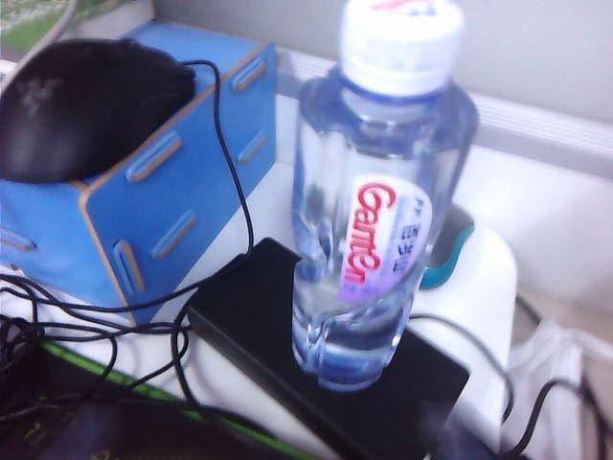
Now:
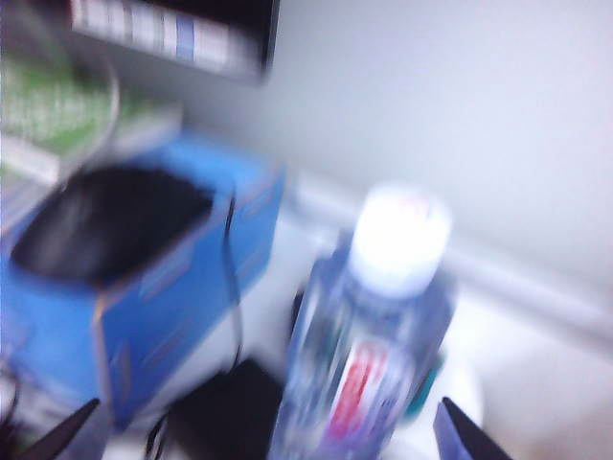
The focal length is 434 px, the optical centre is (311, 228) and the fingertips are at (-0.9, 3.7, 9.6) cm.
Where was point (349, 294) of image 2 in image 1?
[348, 111]
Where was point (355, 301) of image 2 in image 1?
[357, 117]
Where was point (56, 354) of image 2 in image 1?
[60, 259]
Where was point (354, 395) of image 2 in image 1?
[369, 229]
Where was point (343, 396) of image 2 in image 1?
[355, 233]
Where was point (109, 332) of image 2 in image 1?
[101, 217]
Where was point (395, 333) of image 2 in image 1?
[410, 146]
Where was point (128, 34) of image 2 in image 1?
out of view
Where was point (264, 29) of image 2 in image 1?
out of view
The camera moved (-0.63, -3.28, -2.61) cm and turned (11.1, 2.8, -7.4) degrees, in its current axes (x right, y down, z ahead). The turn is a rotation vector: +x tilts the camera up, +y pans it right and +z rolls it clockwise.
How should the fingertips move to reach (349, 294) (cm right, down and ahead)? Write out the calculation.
Same point in image 1: (348, 111)
Lens distortion: small
Without the rotation = (348, 111) rotated by (-11.1, -2.8, 7.4) degrees = (335, 202)
Shift in y = 202 - 294 = -92 px
Pixels from centre = 202 - 228 = -26 px
Depth = (focal length * move down - pixels from centre * move ahead) / shift = (434 * (-3.28) - (-26) * (-2.61)) / (-92) = (-1423.52 - 67.86) / (-92) = -1491.38 / (-92) = 16.2 cm
Right of the camera = (x - centre x) * depth / focal length = (349 - 311) * 16.2 / 434 = 1.4 cm
Down from the camera = (y - centre y) * depth / focal length = (294 - 228) * 16.2 / 434 = 2.5 cm
Offset = (right, down, depth) - fingertips = (1.4, 2.5, 16.2) - (-0.9, 3.7, 9.6) = (2.3, -1.2, 6.6) cm
Would closing now pinch that exact spot? no
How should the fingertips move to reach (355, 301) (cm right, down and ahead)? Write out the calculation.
Same point in image 1: (357, 117)
Lens distortion: small
Without the rotation = (357, 117) rotated by (-11.1, -2.8, 7.4) degrees = (343, 209)
Shift in y = 209 - 301 = -92 px
Pixels from centre = 209 - 228 = -19 px
Depth = (focal length * move down - pixels from centre * move ahead) / shift = (434 * (-3.28) - (-19) * (-2.61)) / (-92) = (-1423.52 - 49.59) / (-92) = -1473.11 / (-92) = 16.0 cm
Right of the camera = (x - centre x) * depth / focal length = (355 - 311) * 16.0 / 434 = 1.6 cm
Down from the camera = (y - centre y) * depth / focal length = (301 - 228) * 16.0 / 434 = 2.7 cm
Offset = (right, down, depth) - fingertips = (1.6, 2.7, 16.0) - (-0.9, 3.7, 9.6) = (2.5, -1.0, 6.4) cm
Would closing now pinch that exact spot? no
